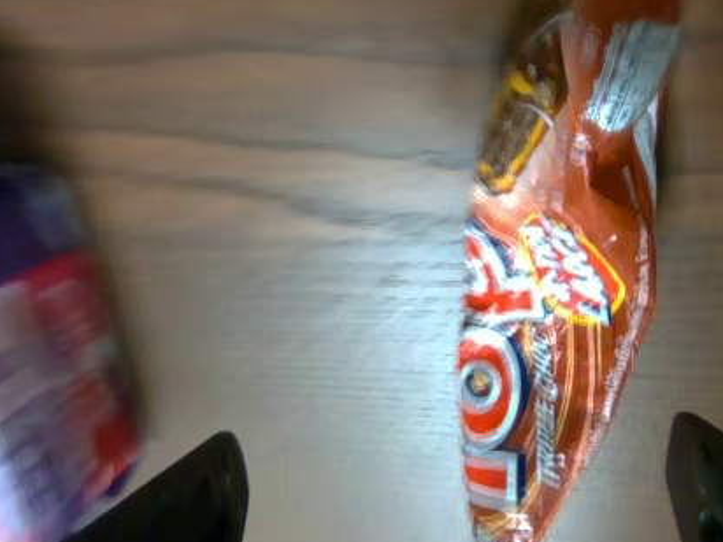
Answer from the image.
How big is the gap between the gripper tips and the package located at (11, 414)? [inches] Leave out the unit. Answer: 5.3
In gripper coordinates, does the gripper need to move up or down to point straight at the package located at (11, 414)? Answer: down
